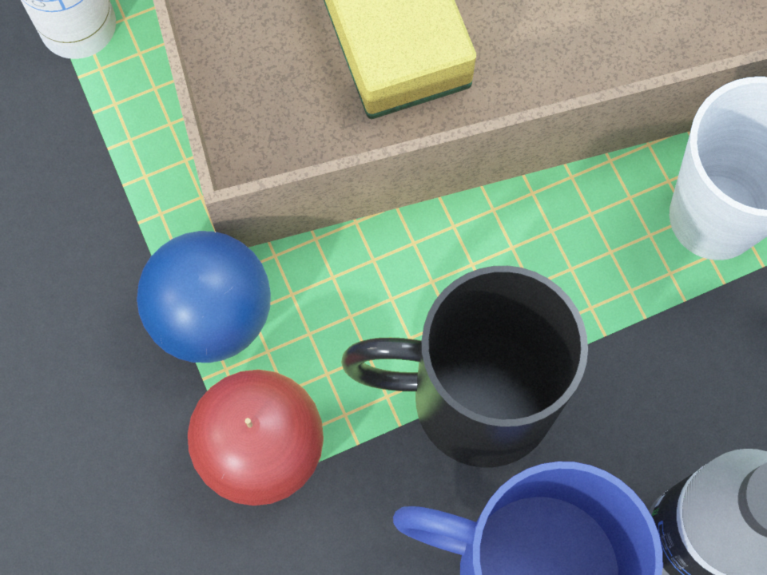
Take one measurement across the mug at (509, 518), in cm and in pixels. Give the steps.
True span ≈ 11.6 cm
Endpoints: (393, 518), (652, 518)
Apparent span = 652 - 393 = 259 px
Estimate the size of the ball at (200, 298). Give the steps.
True span ≈ 6.5 cm
Endpoints: (156, 343), (250, 250)
Apparent span = √((250 - 156)² + (343 - 250)²) = 132 px
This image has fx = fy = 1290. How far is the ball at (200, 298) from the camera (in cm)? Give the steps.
Depth = focal length · true span / apparent span = 1290 · 6.5 / 132 = 63.5 cm
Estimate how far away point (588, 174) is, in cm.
70.5
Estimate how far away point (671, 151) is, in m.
0.71
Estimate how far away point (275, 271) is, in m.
0.69
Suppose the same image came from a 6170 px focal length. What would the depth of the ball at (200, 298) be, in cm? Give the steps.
Depth = focal length · true span / apparent span = 6170 · 6.5 / 132 = 303.8 cm
